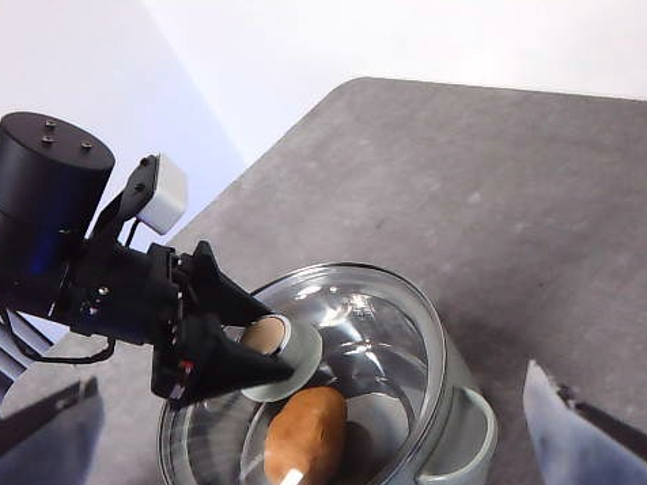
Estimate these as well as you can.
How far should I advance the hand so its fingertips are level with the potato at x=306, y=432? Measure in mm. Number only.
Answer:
283
